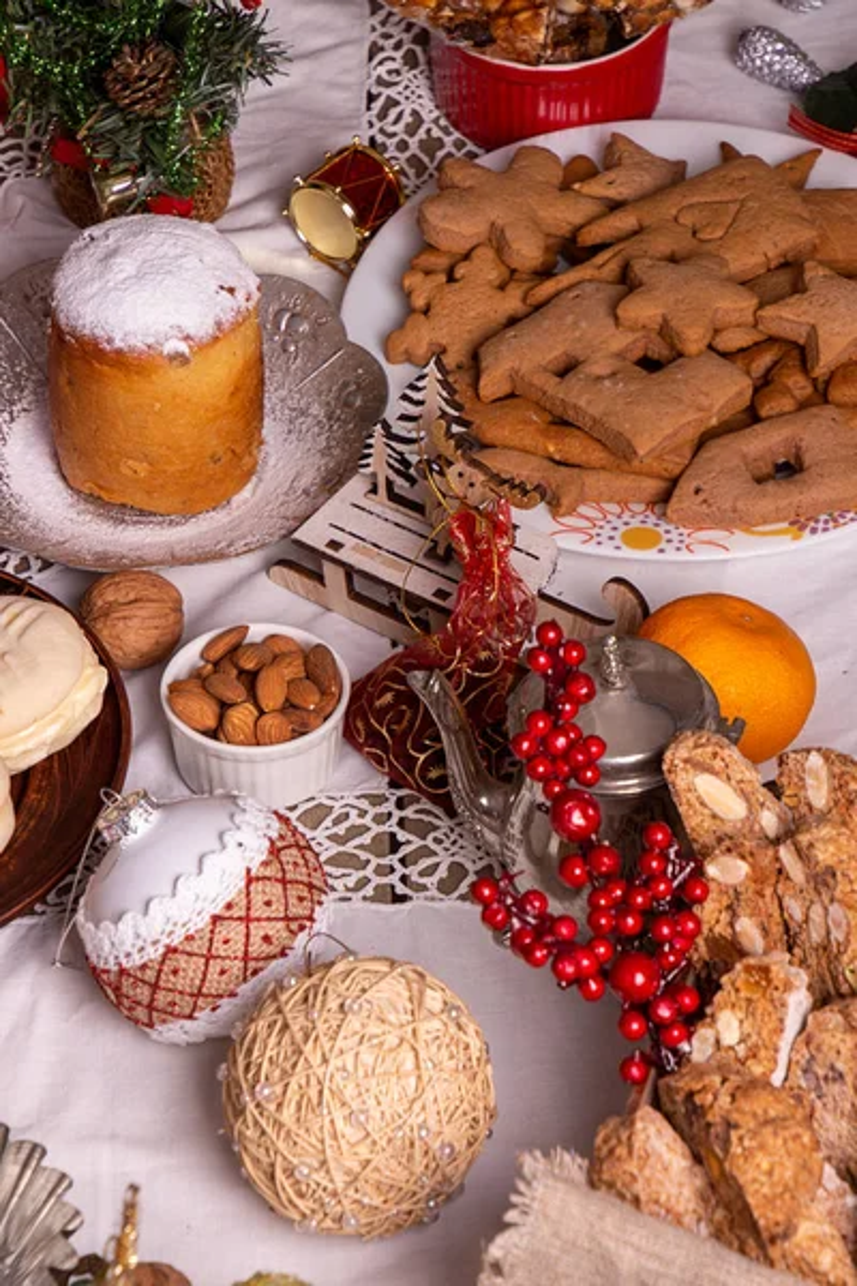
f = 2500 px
Question: Out of the red ramekin dish at x=545, y=91 and the red and white christmas ball at x=198, y=909, which is closer in?
Answer: The red and white christmas ball, it seems.

Question: Out of the cream-topped cake at x=157, y=365 and the twine ball ornament at x=358, y=1096, which is closer in?
Answer: The twine ball ornament, it seems.

Question: Estimate the red and white christmas ball at x=198, y=909's real width, not how big it looks in the image.
Answer: Maybe 0.078 m.

